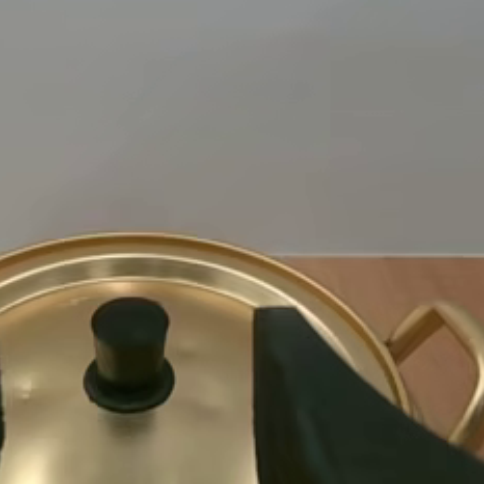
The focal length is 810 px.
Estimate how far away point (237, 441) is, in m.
0.23
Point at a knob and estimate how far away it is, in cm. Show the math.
Location: (129, 354)
Edges: (128, 298), (128, 412)
Size in the image = 412 − 298 = 114 px
Real size ≈ 3.3 cm
Distance from the camera = focal length × real size ÷ size in the image = 810 × 3.3 ÷ 114 = 23.4 cm
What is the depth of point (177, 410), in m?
0.24
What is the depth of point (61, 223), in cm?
44.2
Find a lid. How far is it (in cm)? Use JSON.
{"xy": [158, 474], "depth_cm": 21.7}
